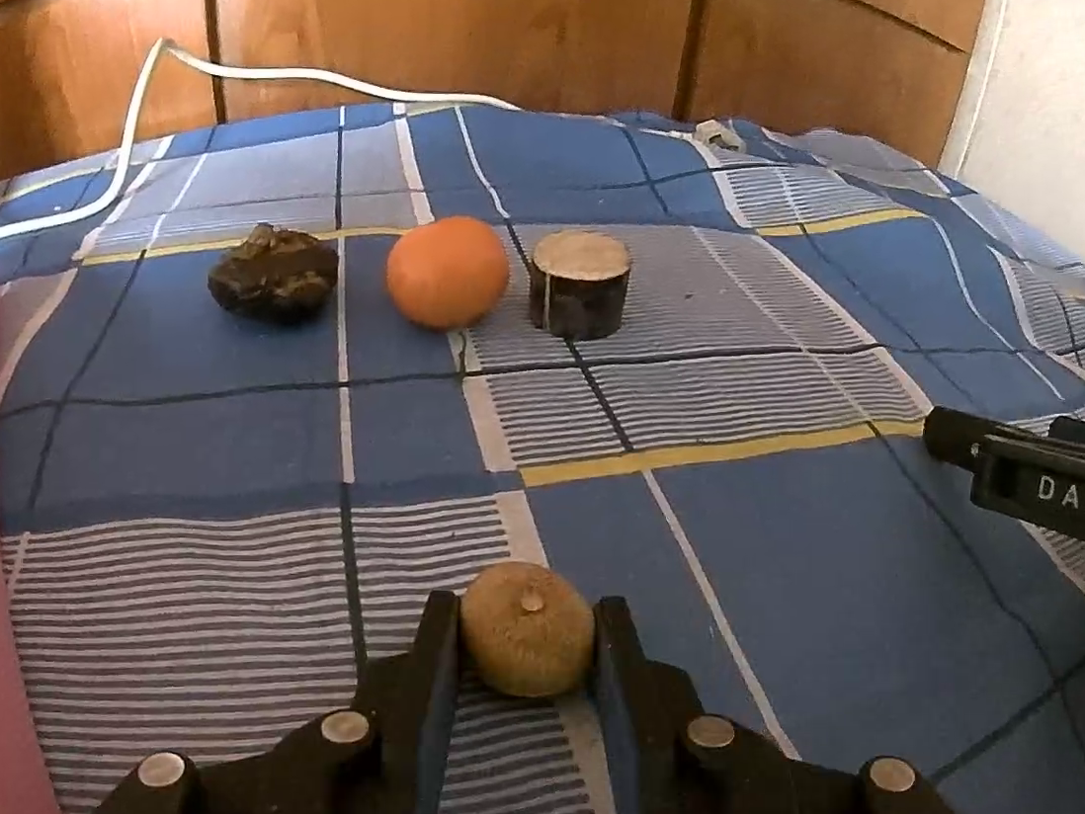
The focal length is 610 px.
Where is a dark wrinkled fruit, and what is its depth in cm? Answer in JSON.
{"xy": [278, 276], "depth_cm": 18.3}
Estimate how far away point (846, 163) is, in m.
0.454
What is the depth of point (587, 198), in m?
0.297
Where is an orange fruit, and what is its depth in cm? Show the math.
Pixel: (448, 272)
Edge pixels: (390, 294), (505, 254)
Size in pixels = sqrt((505 - 390)^2 + (294 - 254)^2) = 122 px
Real size: about 3.9 cm
Distance from the camera = focal length * real size / size in pixels = 610 * 3.9 / 122 = 19.5 cm
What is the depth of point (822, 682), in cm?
11.5
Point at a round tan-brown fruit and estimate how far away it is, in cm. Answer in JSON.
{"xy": [525, 619], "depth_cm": 10.4}
